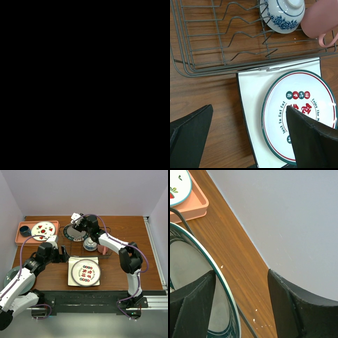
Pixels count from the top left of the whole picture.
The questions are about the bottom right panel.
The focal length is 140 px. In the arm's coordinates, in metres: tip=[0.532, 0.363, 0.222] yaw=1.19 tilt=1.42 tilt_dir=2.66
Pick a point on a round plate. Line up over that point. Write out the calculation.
Round plate: at (180, 271)
Spot straight below the gripper: (191, 302)
Gap right in the picture: about -0.047 m
Gap up in the picture: about 0.024 m
Picture right, in the arm's axes = (cos(yaw), sin(yaw)) = (cos(1.19), sin(1.19)) = (0.372, 0.928)
Picture up, in the arm's axes = (-sin(yaw), cos(yaw)) = (-0.928, 0.372)
Move = gap right * picture right + gap up * picture up = -0.047 * (0.372, 0.928) + 0.024 * (-0.928, 0.372) = (-0.040, -0.035) m
New position = tip + move = (0.532, 0.363) + (-0.040, -0.035) = (0.492, 0.328) m
Distance to move = sqrt((-0.040)^2 + (-0.035)^2) = 0.053 m
Lined up before moving (within 0.02 m)? 0.053 >= 0.02, so no
